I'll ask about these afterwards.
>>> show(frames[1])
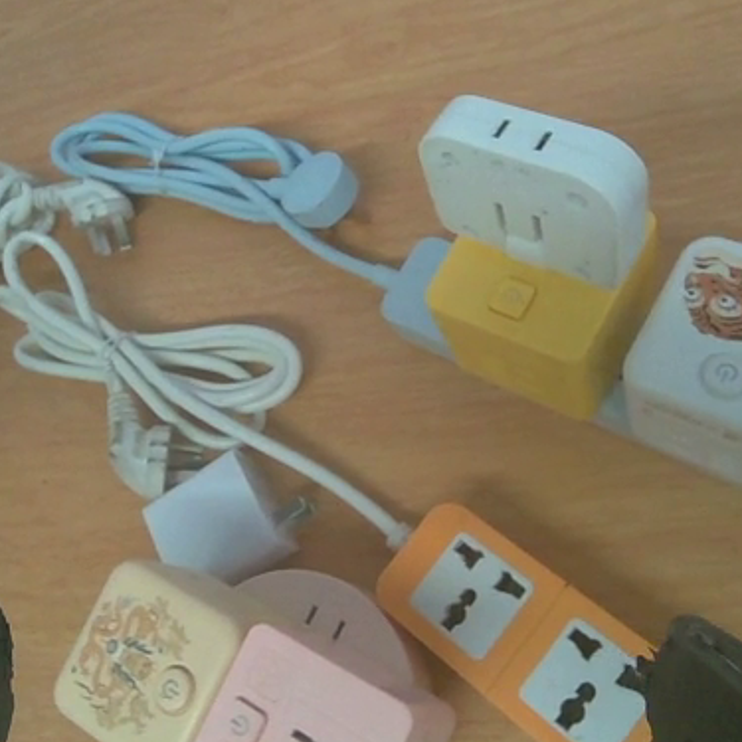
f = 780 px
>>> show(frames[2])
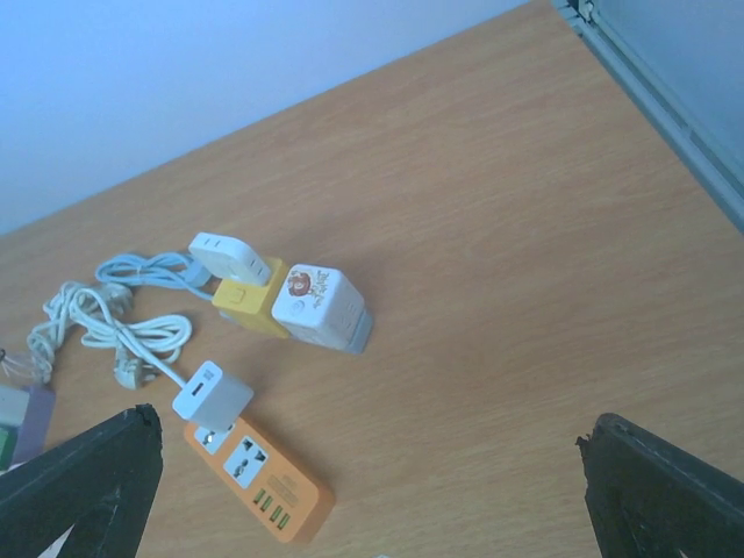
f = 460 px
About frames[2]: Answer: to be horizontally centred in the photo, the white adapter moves right.
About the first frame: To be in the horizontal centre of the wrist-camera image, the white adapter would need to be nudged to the left.
